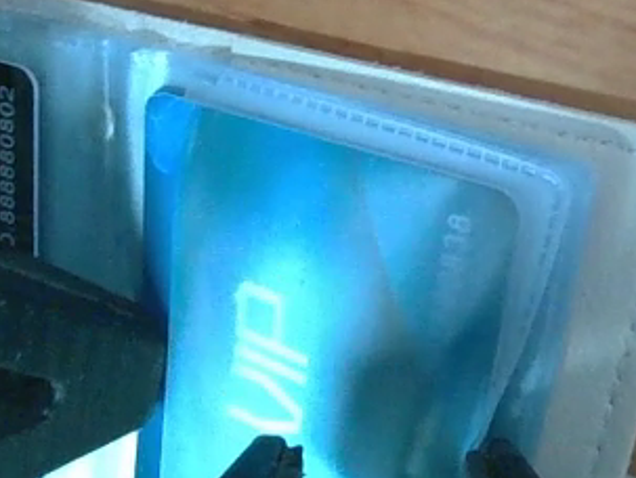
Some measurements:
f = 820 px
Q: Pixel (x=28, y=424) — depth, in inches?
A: Approximately 4.3 in.
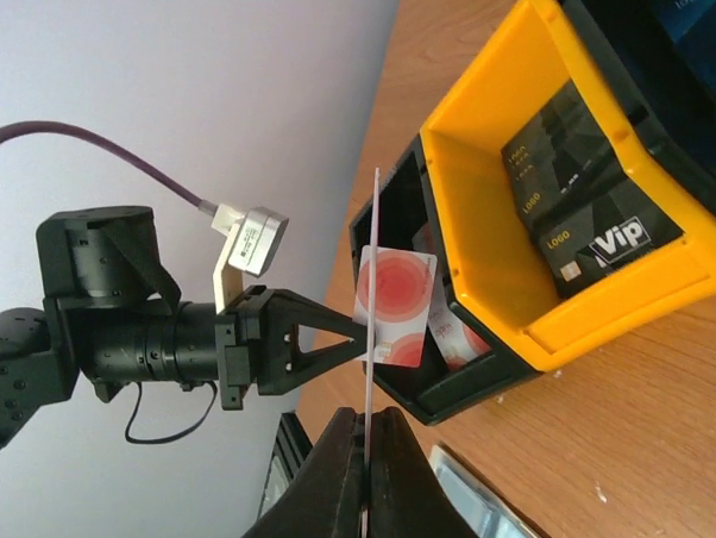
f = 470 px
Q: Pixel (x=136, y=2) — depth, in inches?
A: Approximately 22.1 in.
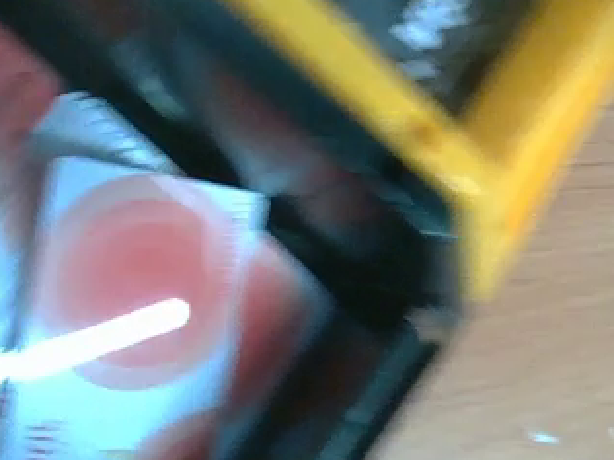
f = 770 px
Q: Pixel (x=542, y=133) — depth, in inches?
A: Approximately 7.9 in.
